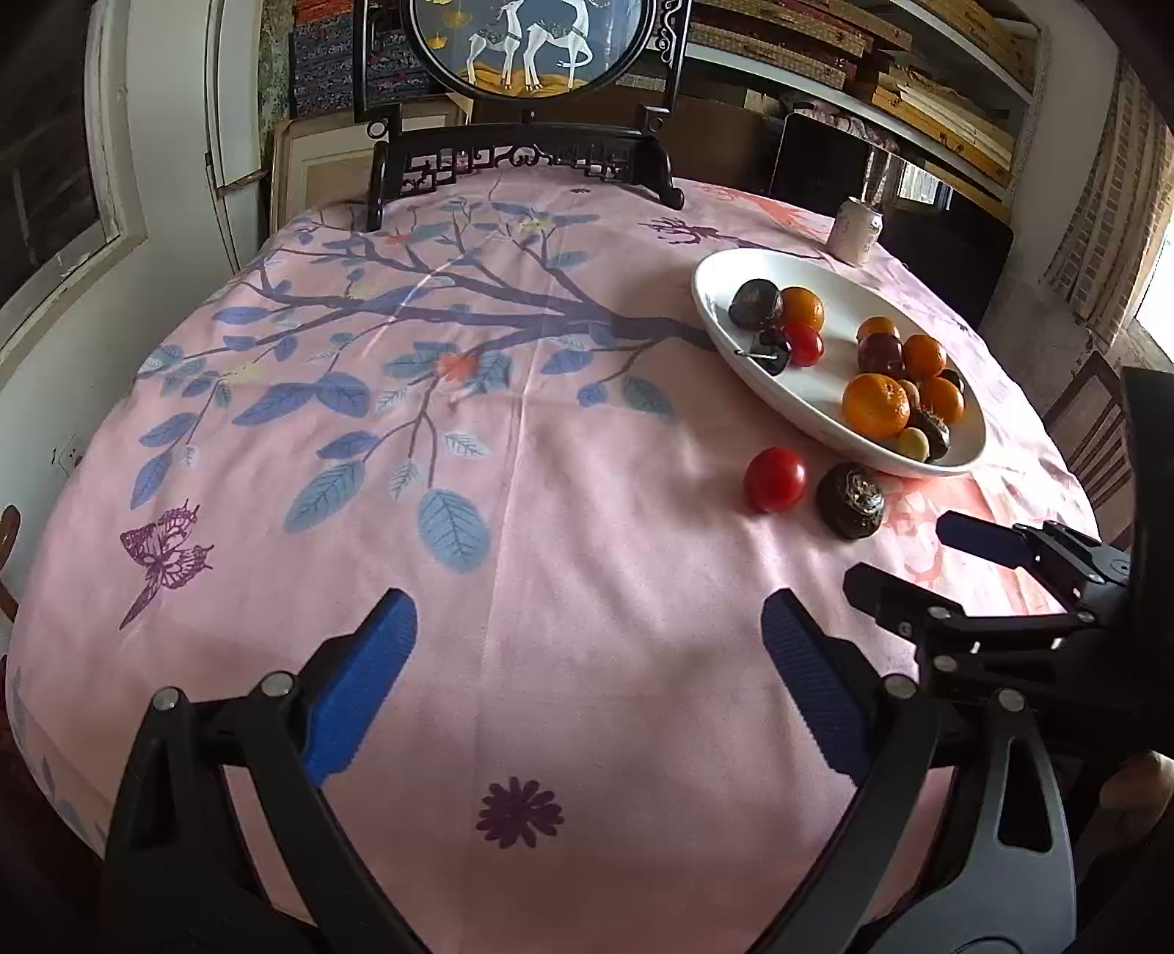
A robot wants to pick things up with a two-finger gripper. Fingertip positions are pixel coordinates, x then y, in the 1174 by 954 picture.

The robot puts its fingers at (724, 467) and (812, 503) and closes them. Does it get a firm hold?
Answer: Yes

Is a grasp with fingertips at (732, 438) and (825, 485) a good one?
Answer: No

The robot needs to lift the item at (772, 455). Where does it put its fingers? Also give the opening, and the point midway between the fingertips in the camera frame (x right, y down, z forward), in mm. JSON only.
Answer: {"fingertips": [[726, 462], [811, 522]], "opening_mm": 52, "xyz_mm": [88, 13, 205]}

